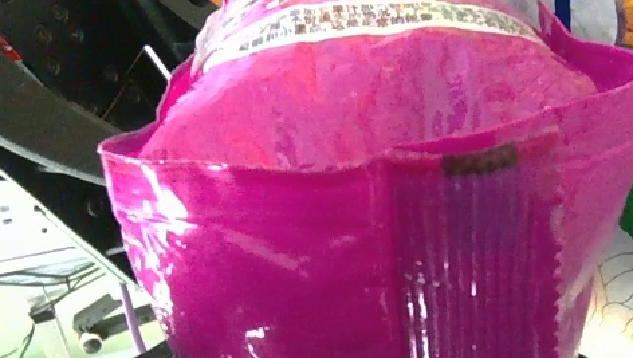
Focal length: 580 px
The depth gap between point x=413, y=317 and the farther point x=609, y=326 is 9.3 cm.
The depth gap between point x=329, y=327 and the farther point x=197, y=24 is 14.1 cm.
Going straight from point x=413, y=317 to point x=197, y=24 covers 16.7 cm.
